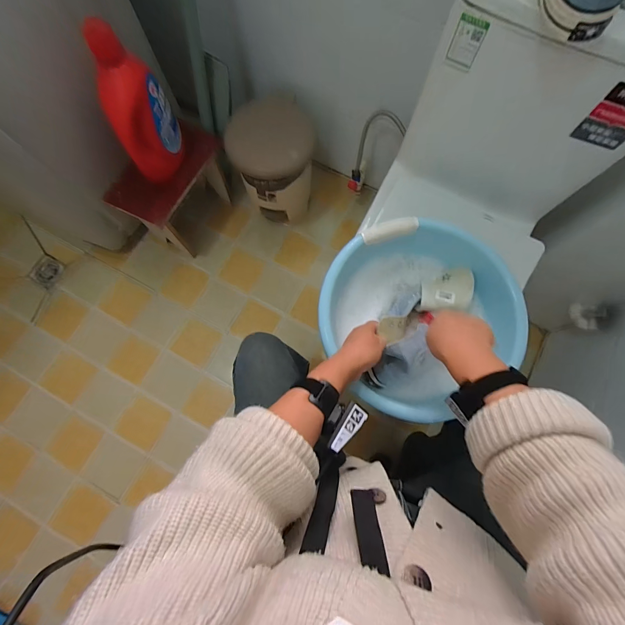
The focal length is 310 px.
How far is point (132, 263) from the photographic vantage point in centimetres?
120.7

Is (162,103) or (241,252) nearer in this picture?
(162,103)

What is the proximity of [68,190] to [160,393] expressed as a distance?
73.8 cm

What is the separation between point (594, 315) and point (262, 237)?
108.8 cm

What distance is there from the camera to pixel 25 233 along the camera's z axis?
1.177 m

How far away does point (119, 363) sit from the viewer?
1.116 m

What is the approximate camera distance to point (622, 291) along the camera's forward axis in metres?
0.809

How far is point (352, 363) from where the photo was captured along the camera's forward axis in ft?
1.418

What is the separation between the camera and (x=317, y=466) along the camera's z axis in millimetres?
350

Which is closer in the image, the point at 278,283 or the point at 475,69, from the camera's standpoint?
the point at 475,69

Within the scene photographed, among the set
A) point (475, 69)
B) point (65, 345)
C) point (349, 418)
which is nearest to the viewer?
point (349, 418)

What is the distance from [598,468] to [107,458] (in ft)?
3.883

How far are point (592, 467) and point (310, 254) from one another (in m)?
1.032

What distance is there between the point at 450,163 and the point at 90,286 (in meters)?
1.320

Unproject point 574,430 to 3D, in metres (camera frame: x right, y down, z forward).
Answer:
(0.235, 0.106, 0.278)

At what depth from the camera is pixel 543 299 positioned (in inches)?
39.69

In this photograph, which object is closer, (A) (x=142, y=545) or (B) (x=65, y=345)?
(A) (x=142, y=545)

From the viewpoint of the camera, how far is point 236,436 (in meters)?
0.318

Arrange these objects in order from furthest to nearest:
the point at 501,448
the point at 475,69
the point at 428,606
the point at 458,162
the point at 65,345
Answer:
the point at 65,345 > the point at 458,162 > the point at 475,69 > the point at 501,448 > the point at 428,606

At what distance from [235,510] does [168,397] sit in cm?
106.1

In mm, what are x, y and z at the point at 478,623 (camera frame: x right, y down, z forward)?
(113, 211, 210)

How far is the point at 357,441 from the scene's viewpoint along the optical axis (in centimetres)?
98.6

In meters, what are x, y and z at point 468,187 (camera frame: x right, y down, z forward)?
(0.402, -0.322, 0.800)
